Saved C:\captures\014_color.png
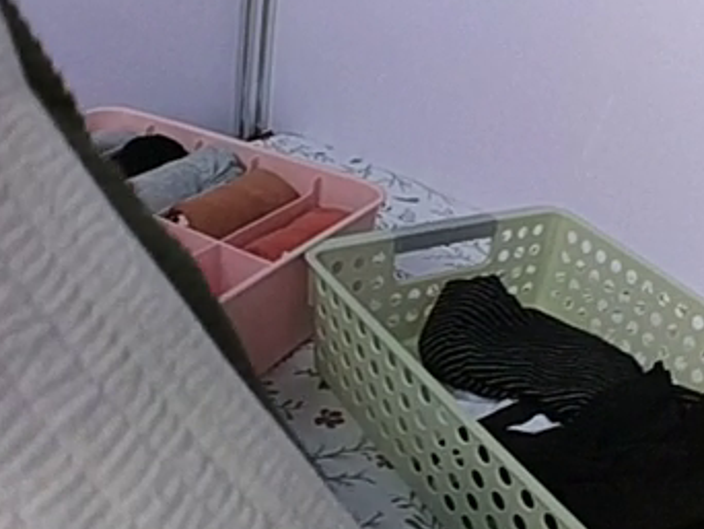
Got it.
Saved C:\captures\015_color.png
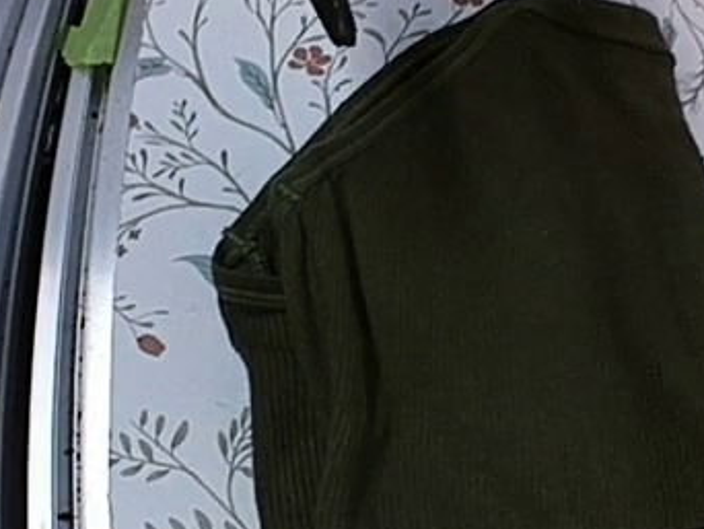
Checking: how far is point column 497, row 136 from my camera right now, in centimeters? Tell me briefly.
Depth: 22.2 cm.
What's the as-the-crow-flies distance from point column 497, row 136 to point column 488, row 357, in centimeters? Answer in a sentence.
My estimate is 7.5 cm.
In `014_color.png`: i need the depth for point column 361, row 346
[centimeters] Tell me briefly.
Close to 36.5 cm.
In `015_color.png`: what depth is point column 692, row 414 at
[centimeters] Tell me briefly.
Roughly 17.8 cm from the viewpoint.
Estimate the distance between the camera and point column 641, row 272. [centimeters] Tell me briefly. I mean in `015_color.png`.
Around 20.0 cm.
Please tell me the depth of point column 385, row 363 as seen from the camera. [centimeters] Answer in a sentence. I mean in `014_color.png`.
The camera is 34.4 cm from point column 385, row 363.
